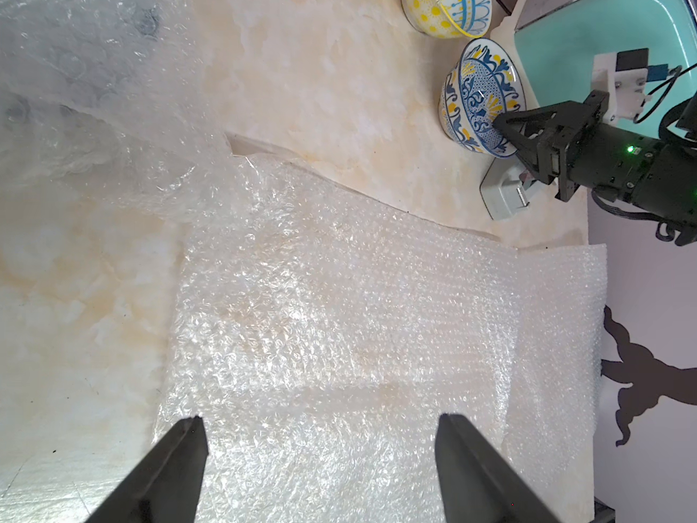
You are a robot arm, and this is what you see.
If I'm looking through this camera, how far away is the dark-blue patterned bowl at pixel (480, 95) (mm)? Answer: About 408 millimeters.
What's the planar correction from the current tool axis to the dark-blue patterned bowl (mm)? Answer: About 188 millimeters to the right and 41 millimeters up.
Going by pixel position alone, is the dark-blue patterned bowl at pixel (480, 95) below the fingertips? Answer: No.
